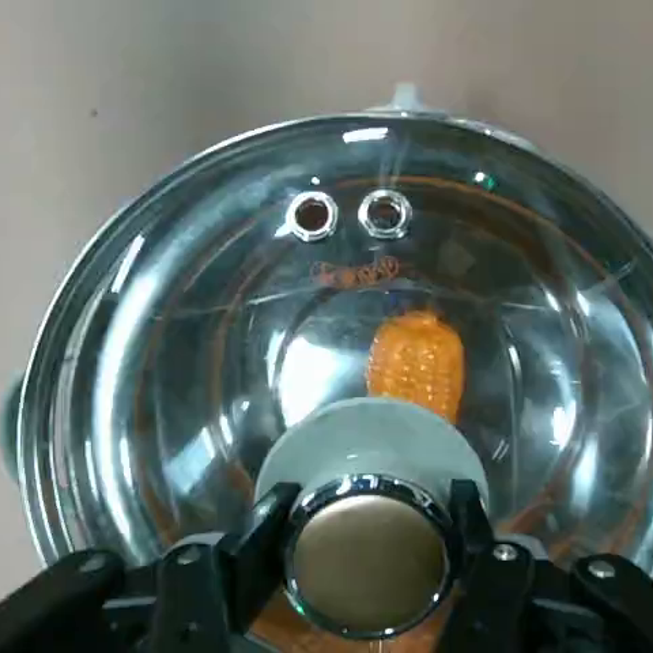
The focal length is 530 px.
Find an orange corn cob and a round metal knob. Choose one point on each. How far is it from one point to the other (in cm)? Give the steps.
Orange corn cob: at (418, 363), depth: about 24.7 cm
Round metal knob: at (369, 569), depth: about 13.3 cm
Gap in the image plane: about 4.8 cm
Depth gap = 24.7 - 13.3 = 11.4 cm
Straight-line distance = sqrt(gap in the image plane^2 + depth gap^2) = sqrt(4.8^2 + 11.4^2) = 12.4 cm
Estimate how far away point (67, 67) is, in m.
0.297
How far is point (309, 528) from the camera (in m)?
0.131
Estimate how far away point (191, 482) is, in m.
0.223
